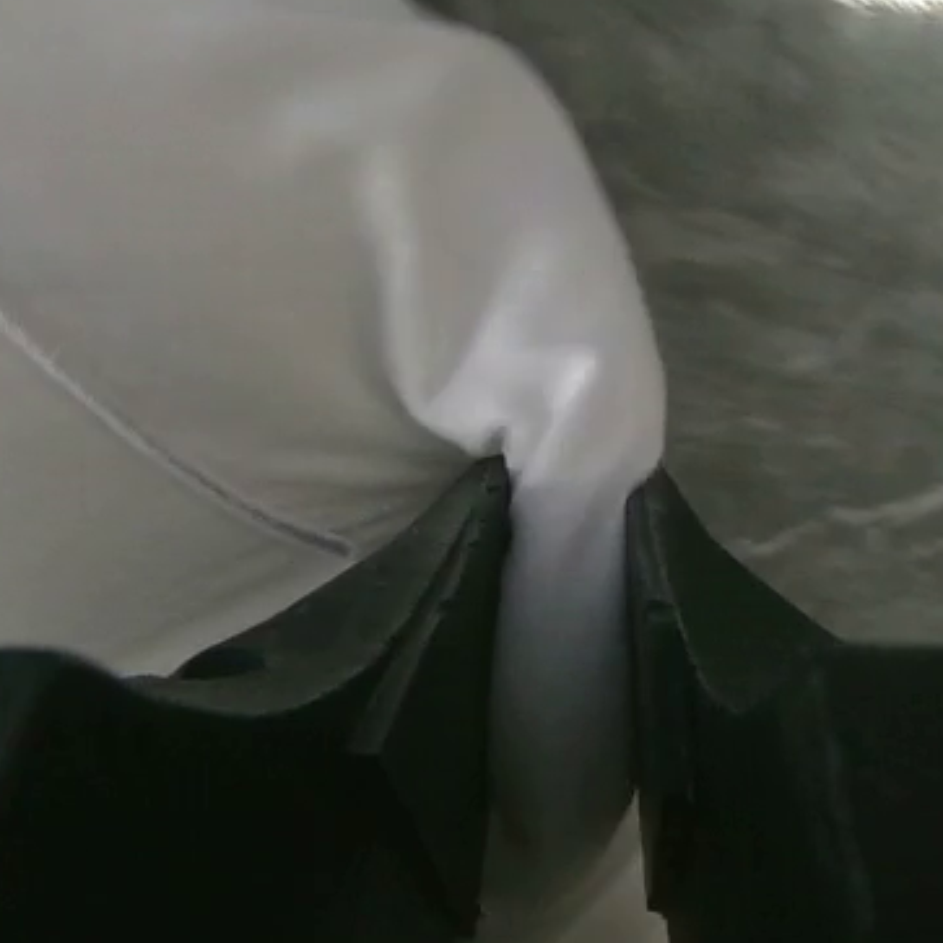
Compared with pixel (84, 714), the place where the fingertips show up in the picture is higher.
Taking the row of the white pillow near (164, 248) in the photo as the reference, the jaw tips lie below it.
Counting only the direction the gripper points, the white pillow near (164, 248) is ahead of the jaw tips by 4.7 cm.
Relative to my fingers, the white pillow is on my left.
